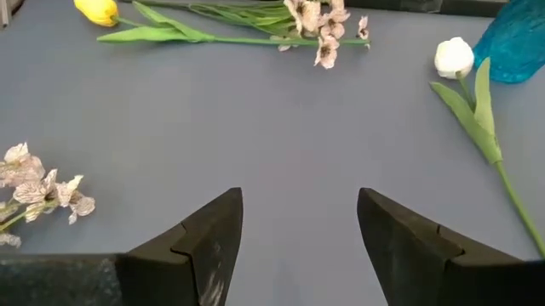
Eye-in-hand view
From the lens, the spot at pixel column 278, row 214 is about 8.0 in away.
The image puts the spot at pixel column 339, row 36 at a depth of 11.4 in.
The spot at pixel column 514, row 202 lies at roughly 8.3 in from the camera.
Measured from the camera, the farther of the spot at pixel column 25, row 178 and the spot at pixel column 76, row 150 is the spot at pixel column 76, row 150.
The segment joining the spot at pixel column 185, row 115 and the spot at pixel column 339, row 36 has a length of 7.0 in.
The spot at pixel column 185, row 115 is more remote from the camera than the spot at pixel column 134, row 200 by 1.8 in.
The Euclidean distance from the spot at pixel column 514, row 202 to the spot at pixel column 25, row 178 measures 14.4 in.
